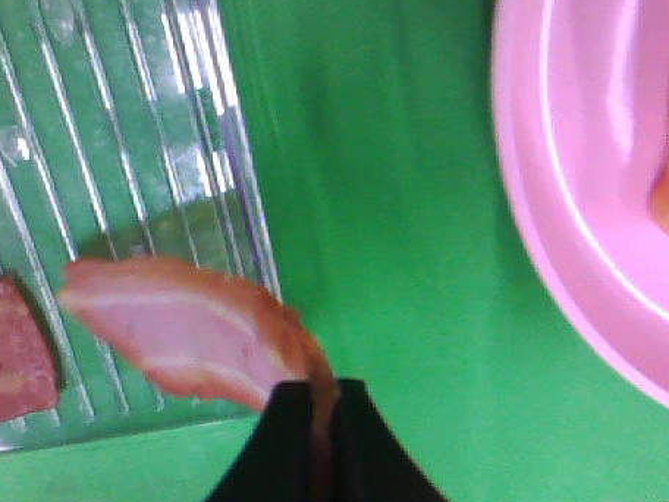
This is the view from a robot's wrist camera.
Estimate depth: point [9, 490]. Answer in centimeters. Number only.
22.0
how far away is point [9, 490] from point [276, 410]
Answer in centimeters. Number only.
15.4
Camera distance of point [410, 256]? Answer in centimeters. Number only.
20.4
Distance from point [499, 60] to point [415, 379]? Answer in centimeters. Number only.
10.7
